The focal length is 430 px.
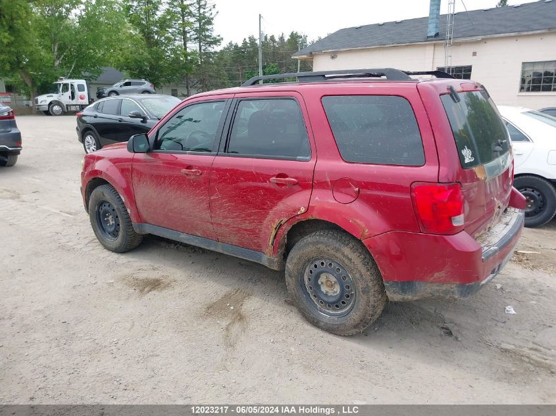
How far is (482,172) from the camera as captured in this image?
2984 mm

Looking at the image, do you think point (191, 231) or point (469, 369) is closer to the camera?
point (469, 369)

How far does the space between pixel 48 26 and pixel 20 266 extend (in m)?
33.8

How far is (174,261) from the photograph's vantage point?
15.8ft

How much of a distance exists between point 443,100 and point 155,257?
139 inches

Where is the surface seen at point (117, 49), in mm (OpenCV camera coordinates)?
(-13912, -13741, 36969)

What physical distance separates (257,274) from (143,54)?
4083 centimetres

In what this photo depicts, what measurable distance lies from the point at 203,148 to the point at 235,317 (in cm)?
156

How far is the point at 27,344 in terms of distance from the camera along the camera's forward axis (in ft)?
10.8

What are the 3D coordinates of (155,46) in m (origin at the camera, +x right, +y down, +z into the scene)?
(-12.36, -16.28, 43.09)

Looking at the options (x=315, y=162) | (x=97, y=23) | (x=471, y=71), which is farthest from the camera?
(x=97, y=23)

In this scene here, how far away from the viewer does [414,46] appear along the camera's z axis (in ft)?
66.5

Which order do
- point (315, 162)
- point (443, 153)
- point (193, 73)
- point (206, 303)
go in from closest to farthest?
point (443, 153) < point (315, 162) < point (206, 303) < point (193, 73)

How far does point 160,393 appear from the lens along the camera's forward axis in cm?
275

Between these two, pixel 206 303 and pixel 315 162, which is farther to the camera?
pixel 206 303

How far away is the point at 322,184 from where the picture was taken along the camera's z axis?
314cm

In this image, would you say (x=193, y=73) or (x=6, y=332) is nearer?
(x=6, y=332)

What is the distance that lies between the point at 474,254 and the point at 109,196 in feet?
12.6

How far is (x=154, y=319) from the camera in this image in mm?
3627

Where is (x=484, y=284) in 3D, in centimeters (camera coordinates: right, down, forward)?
(143, 53, 294)

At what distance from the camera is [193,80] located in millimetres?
51469

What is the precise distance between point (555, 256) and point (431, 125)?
10.8ft

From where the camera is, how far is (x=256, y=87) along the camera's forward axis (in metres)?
3.72
